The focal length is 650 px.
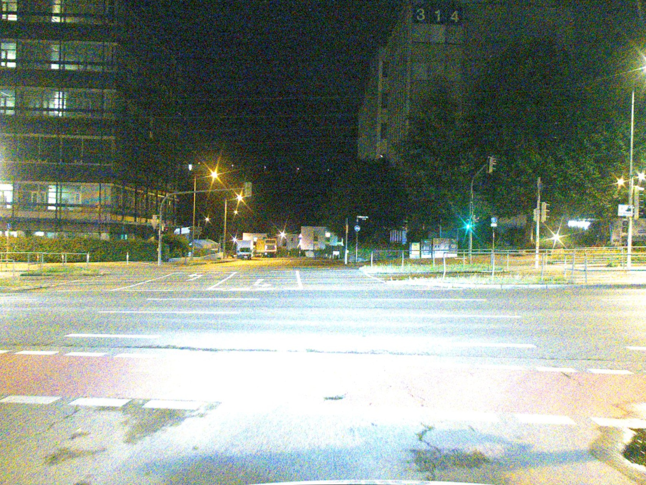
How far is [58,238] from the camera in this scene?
5166 cm

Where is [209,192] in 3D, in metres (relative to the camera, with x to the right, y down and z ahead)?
(-8.54, -3.59, 49.49)

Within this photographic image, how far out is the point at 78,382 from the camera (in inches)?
282

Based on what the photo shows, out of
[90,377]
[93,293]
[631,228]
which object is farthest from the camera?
[631,228]

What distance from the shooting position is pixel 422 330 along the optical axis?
38.1ft

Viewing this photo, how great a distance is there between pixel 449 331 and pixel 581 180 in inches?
1559

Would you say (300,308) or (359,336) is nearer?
(359,336)

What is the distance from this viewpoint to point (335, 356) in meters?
9.09

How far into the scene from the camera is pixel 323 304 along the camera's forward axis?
1584cm

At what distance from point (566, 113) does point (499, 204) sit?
824cm

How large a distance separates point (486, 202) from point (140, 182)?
32.0 metres

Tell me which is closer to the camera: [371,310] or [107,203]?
[371,310]

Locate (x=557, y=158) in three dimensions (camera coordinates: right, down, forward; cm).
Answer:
(1785, -607, 4900)

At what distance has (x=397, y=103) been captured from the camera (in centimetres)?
6665

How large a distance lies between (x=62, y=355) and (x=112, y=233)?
50670 mm

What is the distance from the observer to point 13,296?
19.4m

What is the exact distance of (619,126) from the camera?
4551 centimetres

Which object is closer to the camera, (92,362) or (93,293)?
(92,362)

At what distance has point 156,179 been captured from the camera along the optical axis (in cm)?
6955

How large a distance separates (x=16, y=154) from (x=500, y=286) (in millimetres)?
48259

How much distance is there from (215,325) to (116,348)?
2.77 metres

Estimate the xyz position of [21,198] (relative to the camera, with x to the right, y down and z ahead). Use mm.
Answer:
(-25756, -3609, 56643)

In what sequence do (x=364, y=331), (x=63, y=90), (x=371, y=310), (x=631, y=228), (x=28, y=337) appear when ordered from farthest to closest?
(x=63, y=90)
(x=631, y=228)
(x=371, y=310)
(x=364, y=331)
(x=28, y=337)
